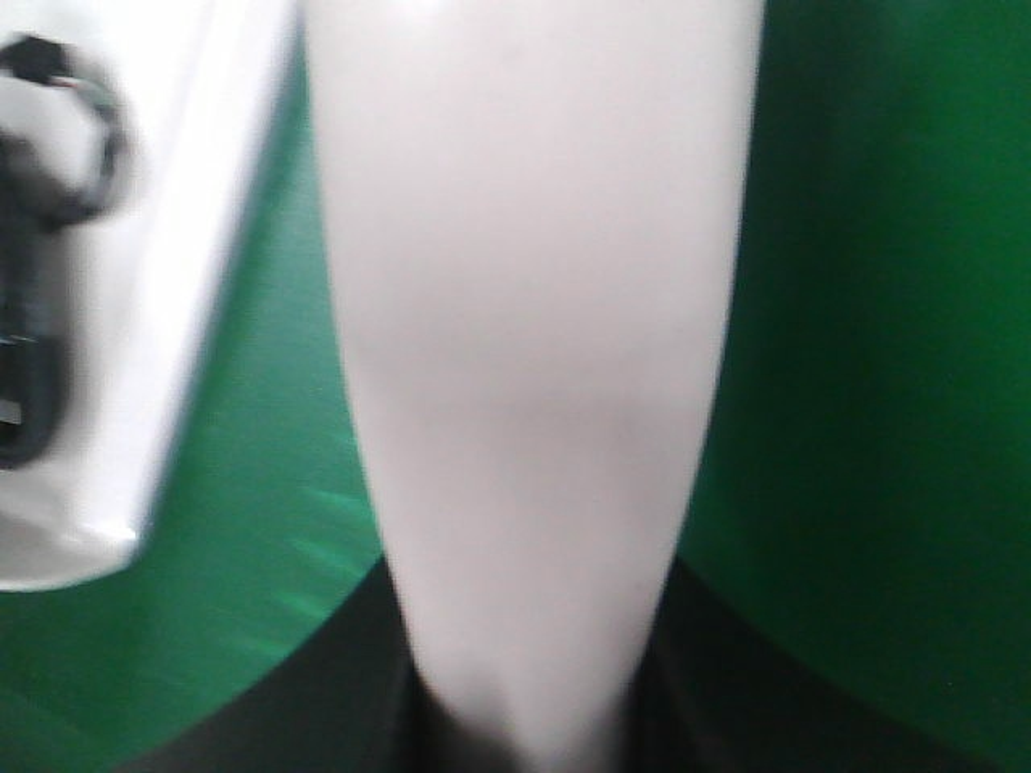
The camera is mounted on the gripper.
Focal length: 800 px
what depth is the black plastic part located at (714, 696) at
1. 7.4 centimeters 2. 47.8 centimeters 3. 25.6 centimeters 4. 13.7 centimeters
1.
